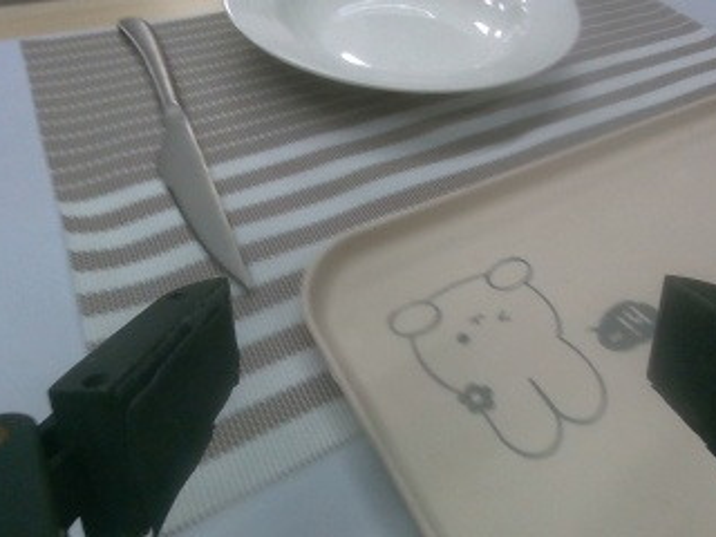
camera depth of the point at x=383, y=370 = 17.2 cm
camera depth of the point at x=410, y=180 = 23.7 cm
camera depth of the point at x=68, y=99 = 27.0 cm
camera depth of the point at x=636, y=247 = 21.1 cm
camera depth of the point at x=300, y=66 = 23.4 cm
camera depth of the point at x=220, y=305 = 8.8 cm
